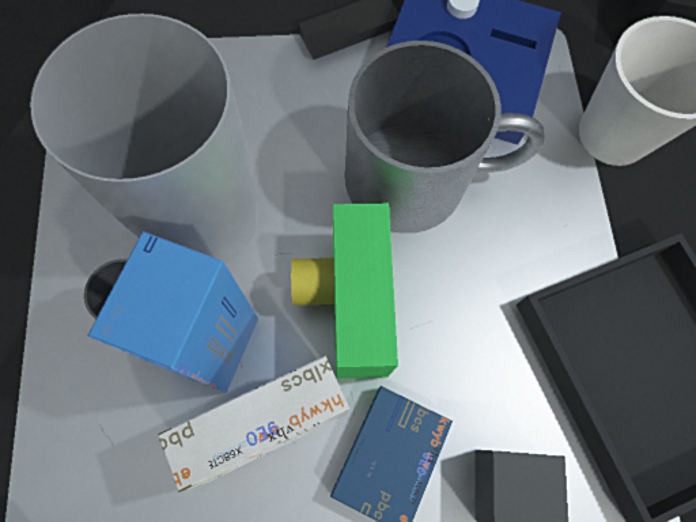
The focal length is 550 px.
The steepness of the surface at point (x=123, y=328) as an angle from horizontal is 0°.
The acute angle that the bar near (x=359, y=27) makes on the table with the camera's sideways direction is 26°.
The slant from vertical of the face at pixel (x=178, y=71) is 1°.
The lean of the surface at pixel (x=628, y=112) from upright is 8°.
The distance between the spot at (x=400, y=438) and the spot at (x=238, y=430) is 4in.
